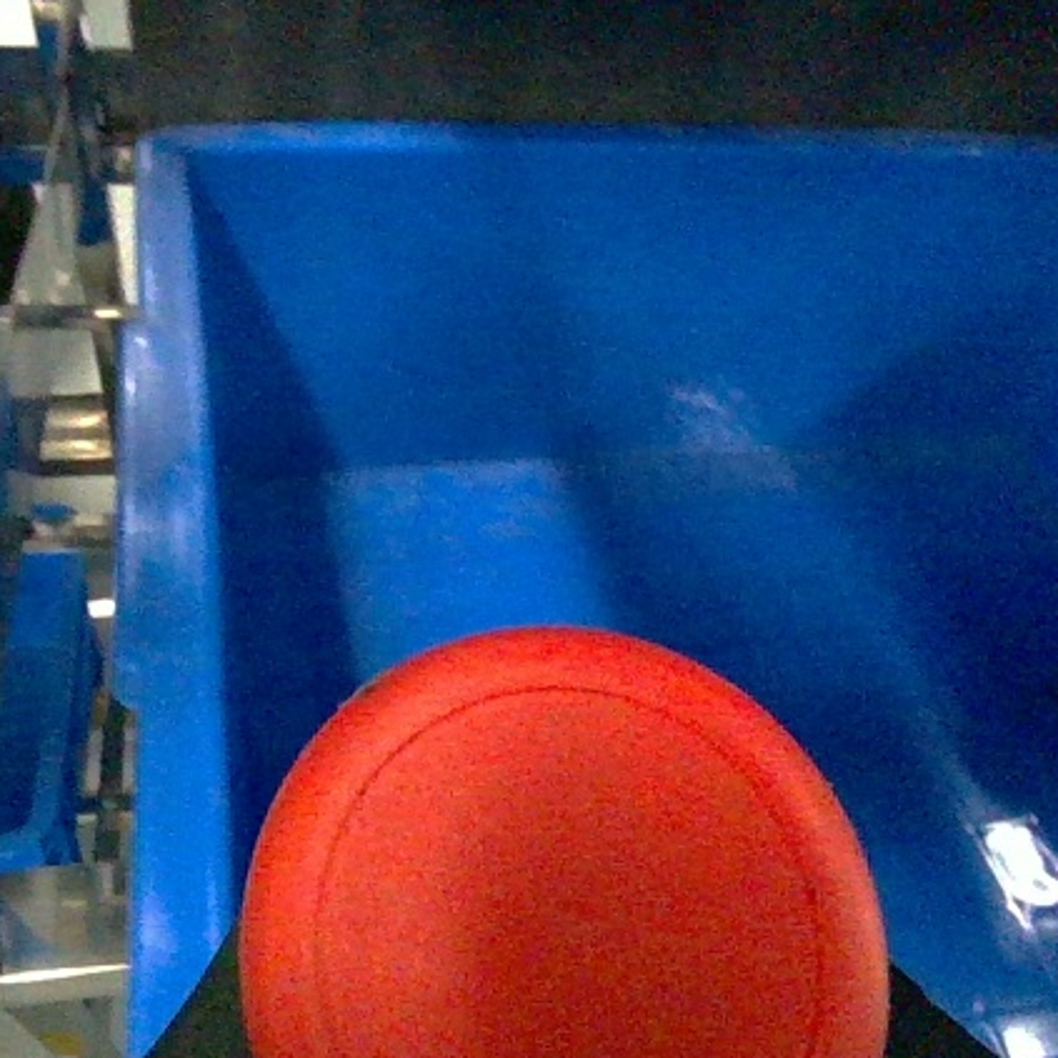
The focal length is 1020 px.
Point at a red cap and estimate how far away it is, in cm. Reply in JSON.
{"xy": [559, 896], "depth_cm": 6.4}
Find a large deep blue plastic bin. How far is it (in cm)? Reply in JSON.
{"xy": [826, 416], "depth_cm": 52.0}
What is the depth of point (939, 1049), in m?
0.067
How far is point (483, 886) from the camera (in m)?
0.064
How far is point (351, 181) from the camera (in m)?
0.377
